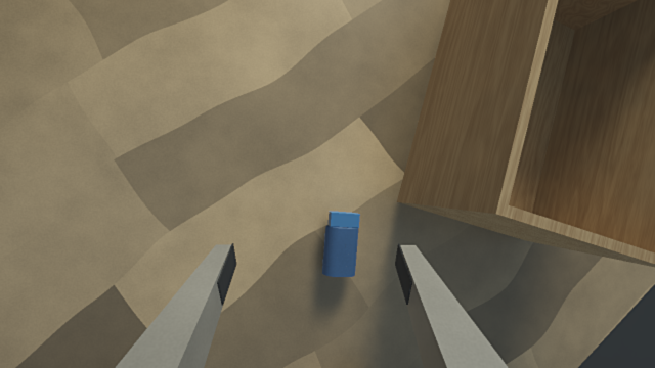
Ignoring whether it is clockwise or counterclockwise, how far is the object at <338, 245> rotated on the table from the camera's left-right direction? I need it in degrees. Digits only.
85
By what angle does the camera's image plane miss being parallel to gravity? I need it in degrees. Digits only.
77
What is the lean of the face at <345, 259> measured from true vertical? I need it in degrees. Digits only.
89
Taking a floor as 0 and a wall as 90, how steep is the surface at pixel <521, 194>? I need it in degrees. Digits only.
0
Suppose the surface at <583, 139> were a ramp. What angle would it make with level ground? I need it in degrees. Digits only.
90
